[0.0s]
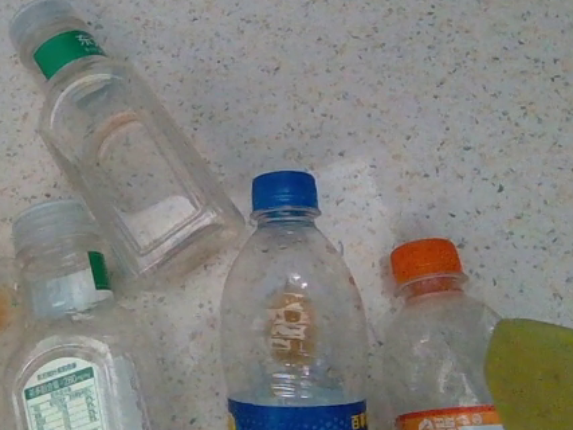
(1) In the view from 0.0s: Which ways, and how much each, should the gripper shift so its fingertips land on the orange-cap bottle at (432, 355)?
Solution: Right: 83 mm, down: 90 mm, forward: 80 mm
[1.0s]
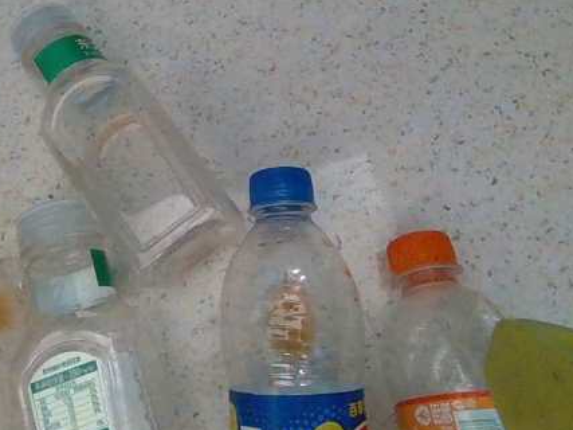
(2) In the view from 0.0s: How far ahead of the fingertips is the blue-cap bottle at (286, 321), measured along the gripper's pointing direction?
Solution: 87 mm
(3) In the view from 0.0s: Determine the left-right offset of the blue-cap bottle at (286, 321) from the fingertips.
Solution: Right: 26 mm
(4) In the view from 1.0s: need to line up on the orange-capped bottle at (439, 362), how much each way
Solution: Right: 84 mm, down: 89 mm
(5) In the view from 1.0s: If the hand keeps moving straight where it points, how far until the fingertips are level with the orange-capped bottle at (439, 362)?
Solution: 76 mm
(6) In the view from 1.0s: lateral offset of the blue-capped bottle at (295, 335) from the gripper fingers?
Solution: Right: 30 mm
